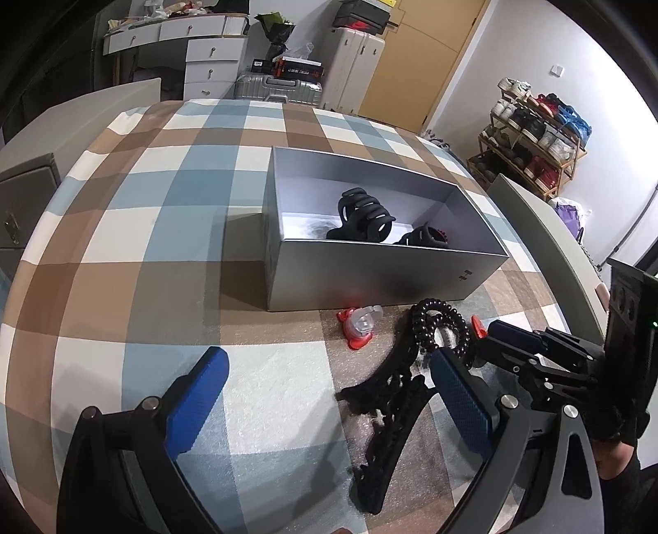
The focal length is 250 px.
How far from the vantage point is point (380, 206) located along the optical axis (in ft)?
0.593

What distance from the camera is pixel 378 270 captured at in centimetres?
14.2

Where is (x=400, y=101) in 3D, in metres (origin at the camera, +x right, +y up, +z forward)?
(0.632, 1.602, 1.782)

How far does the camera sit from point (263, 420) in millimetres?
116

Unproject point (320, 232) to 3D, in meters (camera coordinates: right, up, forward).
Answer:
(-0.007, 0.040, 0.208)

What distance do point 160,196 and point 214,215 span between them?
0.212ft

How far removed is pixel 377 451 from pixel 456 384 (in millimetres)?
67

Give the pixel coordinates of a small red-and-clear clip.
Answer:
(360, 327)

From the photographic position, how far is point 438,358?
101mm

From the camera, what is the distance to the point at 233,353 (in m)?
0.133

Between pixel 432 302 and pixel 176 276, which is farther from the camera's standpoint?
pixel 432 302

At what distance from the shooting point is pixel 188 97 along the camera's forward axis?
1.068m

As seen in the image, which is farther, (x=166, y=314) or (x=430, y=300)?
(x=430, y=300)

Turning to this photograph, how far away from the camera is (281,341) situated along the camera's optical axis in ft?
0.480

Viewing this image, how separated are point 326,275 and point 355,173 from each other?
0.335 feet

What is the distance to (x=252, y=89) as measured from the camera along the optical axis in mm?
990

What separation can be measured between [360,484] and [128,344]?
155mm

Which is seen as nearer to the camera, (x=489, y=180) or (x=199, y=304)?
(x=199, y=304)
